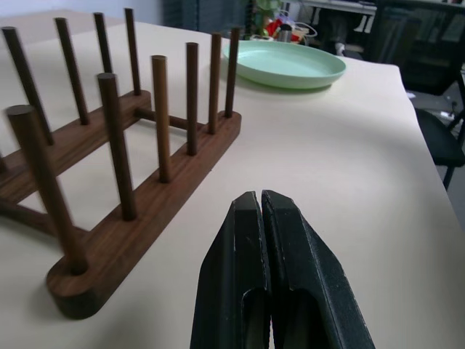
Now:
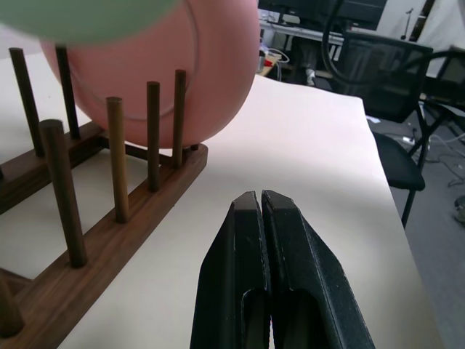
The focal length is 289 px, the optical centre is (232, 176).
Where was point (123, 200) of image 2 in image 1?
[167, 160]
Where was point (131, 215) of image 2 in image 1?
[173, 176]
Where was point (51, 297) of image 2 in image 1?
[109, 244]
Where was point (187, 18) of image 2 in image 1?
out of view
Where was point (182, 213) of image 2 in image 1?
[219, 177]
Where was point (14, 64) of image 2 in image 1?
[60, 36]
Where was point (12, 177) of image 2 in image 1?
[63, 144]
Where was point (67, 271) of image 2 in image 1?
[119, 223]
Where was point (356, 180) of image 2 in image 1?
[393, 147]
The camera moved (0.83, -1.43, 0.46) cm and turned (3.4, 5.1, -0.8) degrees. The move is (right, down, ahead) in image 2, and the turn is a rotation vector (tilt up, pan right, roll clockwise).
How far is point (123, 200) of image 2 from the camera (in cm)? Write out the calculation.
In image 1: (167, 160)
Lens distortion: small
With the camera's turn undone = (167, 160) rotated by (-3.4, -5.1, 0.8) degrees = (140, 176)
Disparity in y = 176 − 200 = -24 px
Pixels from centre = 176 − 176 = 0 px
Depth = (focal length × move down − pixels from centre × move ahead) ÷ disparity = (289 × (-1.43) − 0 × 0.46) ÷ (-24) = (-413.27 − 0) ÷ (-24) = -413.27 ÷ (-24) = 17.2 cm
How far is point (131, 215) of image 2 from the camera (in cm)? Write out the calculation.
In image 1: (173, 176)
Lens distortion: small
With the camera's turn undone = (173, 176) rotated by (-3.4, -5.1, 0.8) degrees = (145, 192)
Disparity in y = 192 − 215 = -23 px
Pixels from centre = 192 − 176 = 16 px
Depth = (focal length × move down − pixels from centre × move ahead) ÷ disparity = (289 × (-1.43) − 16 × 0.46) ÷ (-23) = (-413.27 − 7.36) ÷ (-23) = -420.63 ÷ (-23) = 18.3 cm
